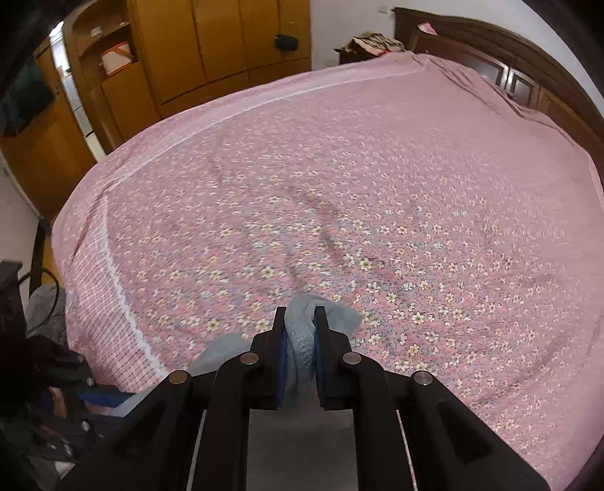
The distance from the camera to point (289,440) is 12.4 cm.
Along the camera's viewing axis, point (366,146) is 32.1 cm out.
The distance between the camera and point (344,422) comes out to 12.4 cm.
The estimated distance from point (329,152) to point (344,422) is 32.0 cm.
Comparing how far point (363,92) and point (162,258) are from the camera, the farther is point (363,92).
Measured from the camera, point (329,152) is 31.3 cm away.
The estimated depth of point (182,389) from the camera is 6.2 cm.
